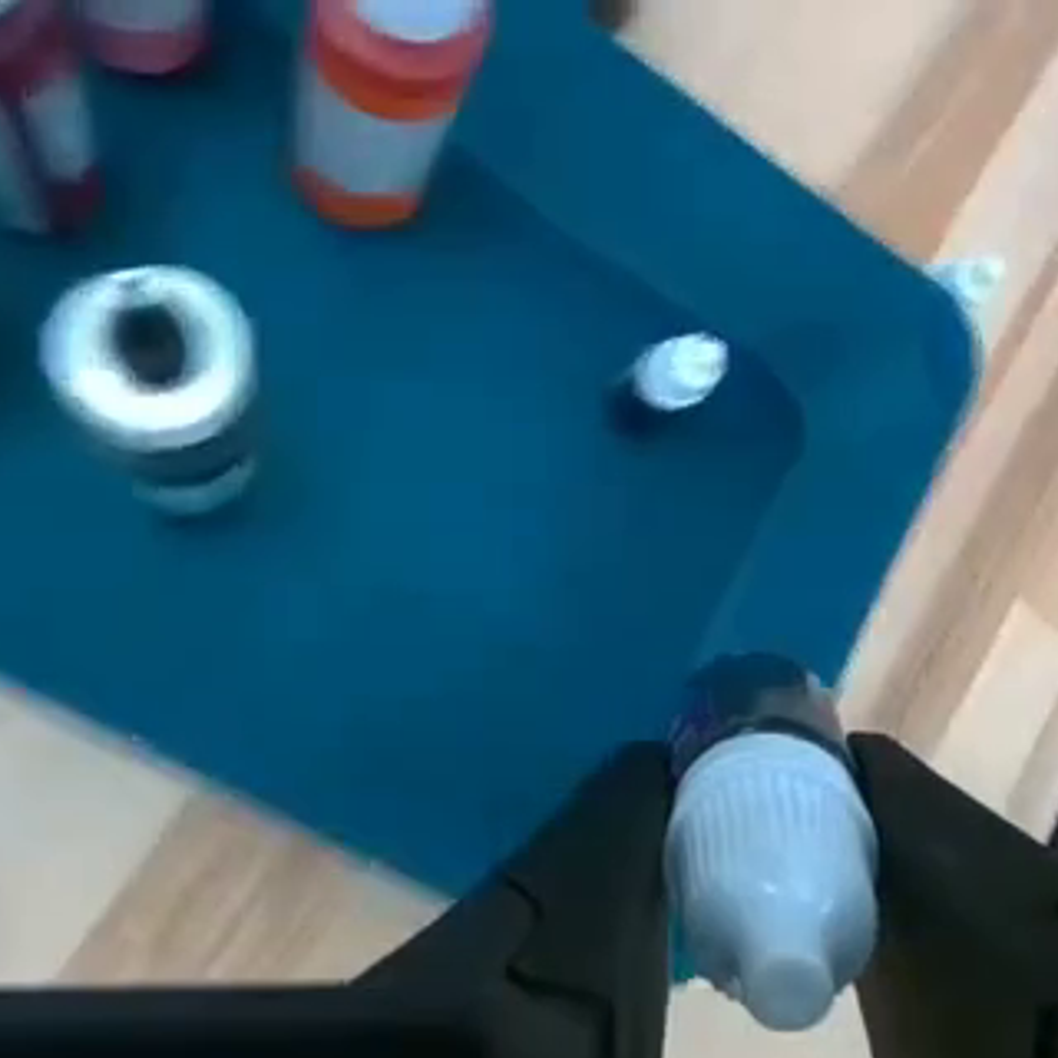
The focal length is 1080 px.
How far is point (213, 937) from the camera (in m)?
0.263
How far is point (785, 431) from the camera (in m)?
0.333
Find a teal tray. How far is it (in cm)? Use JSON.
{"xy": [391, 643], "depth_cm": 28.5}
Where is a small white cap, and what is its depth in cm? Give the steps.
Position in the image: (679, 368)
Edges: (635, 388), (726, 357)
Span in pixels = sqrt((726 - 635)^2 + (388 - 357)^2) = 96 px
Actual span: about 2.6 cm
Distance from the camera = focal length * actual span / span in pixels = 1080 * 2.6 / 96 = 29.2 cm
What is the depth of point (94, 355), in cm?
17.3
